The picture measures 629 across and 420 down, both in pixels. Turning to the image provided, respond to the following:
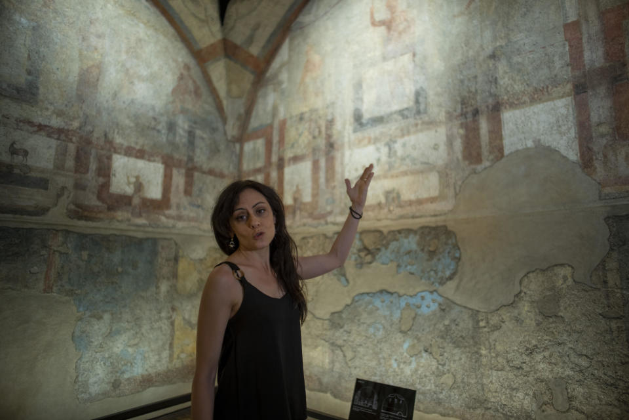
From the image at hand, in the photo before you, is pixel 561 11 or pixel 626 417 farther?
pixel 561 11

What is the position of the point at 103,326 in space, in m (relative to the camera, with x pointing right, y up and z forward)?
(-1.93, -1.07, 3.48)

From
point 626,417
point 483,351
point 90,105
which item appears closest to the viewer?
point 626,417

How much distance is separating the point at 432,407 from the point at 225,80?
4.31m

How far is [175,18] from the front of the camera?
175 inches

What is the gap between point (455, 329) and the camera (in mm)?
3000

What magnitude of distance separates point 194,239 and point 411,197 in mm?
2473

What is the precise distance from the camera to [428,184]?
3.32 m

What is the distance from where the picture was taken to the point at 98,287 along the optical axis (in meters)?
3.50

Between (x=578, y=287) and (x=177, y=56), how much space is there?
4.57 metres

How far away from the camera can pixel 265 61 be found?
4.86m

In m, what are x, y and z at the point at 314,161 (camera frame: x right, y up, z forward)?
(0.00, 0.53, 4.15)

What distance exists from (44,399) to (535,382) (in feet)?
12.3

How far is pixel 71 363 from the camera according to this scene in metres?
3.25

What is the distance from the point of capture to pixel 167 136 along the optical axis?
14.1ft

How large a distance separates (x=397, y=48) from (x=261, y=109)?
1.91 m

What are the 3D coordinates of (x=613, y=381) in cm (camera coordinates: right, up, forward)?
(186, -107, 236)

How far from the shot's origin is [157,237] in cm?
400

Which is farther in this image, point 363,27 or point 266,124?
point 266,124

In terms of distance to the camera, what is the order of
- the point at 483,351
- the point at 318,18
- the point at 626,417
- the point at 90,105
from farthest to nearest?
the point at 318,18
the point at 90,105
the point at 483,351
the point at 626,417

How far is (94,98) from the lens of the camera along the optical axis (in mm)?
3703

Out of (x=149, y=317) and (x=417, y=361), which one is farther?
(x=149, y=317)

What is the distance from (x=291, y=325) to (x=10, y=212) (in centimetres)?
284
